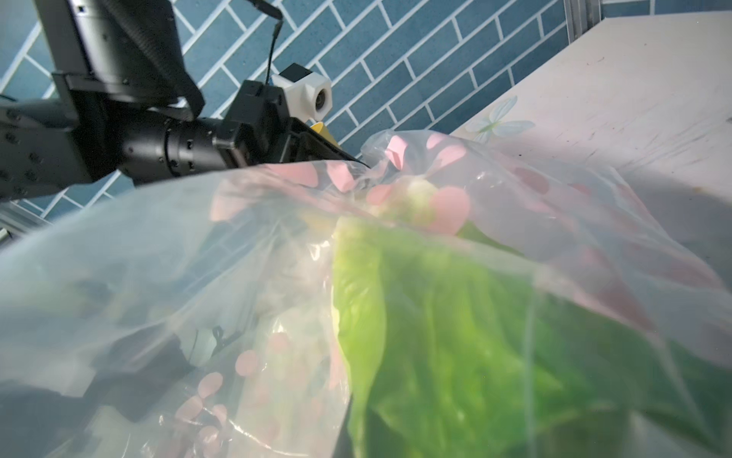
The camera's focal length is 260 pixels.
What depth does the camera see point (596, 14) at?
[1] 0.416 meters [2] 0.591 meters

1

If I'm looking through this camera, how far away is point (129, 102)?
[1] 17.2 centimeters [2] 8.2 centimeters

1

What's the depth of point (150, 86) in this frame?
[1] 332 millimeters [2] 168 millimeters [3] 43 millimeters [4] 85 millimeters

2

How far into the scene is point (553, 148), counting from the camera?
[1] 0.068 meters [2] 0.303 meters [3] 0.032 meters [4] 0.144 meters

2

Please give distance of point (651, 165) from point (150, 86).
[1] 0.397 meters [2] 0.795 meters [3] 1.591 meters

1

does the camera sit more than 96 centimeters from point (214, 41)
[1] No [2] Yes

1

